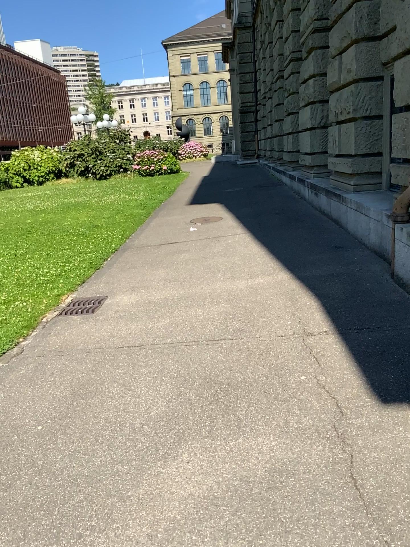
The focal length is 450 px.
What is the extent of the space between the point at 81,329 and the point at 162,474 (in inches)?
85.3

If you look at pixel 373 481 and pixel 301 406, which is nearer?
pixel 373 481

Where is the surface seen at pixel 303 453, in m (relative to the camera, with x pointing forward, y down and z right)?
(2.17, 0.88, 0.47)

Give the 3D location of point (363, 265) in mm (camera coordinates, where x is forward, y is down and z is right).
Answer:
(4875, -27, 1707)

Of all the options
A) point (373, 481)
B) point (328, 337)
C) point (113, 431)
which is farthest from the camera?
point (328, 337)

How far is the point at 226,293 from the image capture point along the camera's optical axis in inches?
180

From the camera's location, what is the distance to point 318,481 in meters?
1.99

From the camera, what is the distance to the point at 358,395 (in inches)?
101

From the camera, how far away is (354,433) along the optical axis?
2.25 metres

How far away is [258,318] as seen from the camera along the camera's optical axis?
12.7 feet

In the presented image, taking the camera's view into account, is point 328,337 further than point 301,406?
Yes

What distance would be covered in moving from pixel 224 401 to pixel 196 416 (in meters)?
0.21

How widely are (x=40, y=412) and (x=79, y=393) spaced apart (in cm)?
27

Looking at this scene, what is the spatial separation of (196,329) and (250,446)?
1.62 meters

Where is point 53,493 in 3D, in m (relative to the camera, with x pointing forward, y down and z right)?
(2.07, 1.03, -0.69)

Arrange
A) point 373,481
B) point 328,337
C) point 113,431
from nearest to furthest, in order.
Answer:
point 373,481
point 113,431
point 328,337

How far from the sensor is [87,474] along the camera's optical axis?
2166mm

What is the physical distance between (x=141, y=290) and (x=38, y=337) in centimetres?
129

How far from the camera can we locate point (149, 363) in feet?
10.7

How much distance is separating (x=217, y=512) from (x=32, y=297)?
3.63 meters

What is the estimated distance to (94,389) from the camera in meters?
2.96

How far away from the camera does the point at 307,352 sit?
3.15 m
